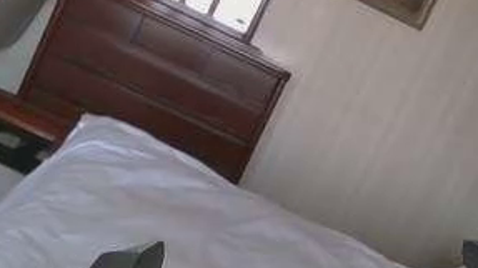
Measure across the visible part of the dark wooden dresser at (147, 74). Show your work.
Actual size ≈ 109.0 cm
Endpoints: (45, 31), (264, 124)
Apparent size = √((264 - 45)² + (124 - 31)²) = 238 px
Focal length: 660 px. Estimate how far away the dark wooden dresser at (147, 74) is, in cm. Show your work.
Distance = focal length × actual size / apparent size = 660 × 109.0 / 238 = 302.3 cm
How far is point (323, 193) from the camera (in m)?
3.621
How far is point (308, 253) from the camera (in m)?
1.421
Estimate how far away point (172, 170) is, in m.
1.512
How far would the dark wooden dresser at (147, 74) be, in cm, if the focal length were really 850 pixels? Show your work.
Distance = focal length × actual size / apparent size = 850 × 109.0 / 238 = 389.3 cm
